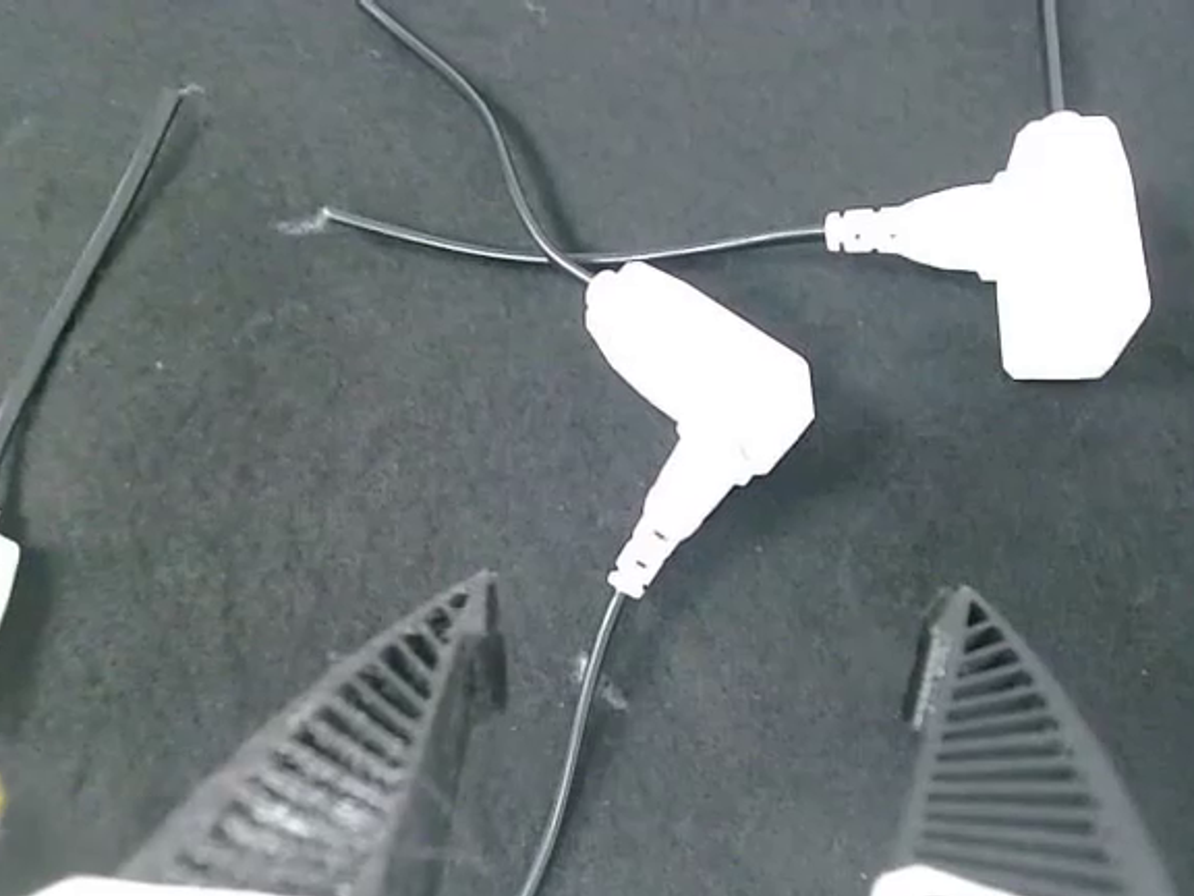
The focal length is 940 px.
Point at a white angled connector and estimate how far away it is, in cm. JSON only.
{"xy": [1049, 229], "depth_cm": 18.6}
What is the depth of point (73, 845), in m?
0.22
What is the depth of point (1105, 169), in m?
0.18
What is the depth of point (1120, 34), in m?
0.23
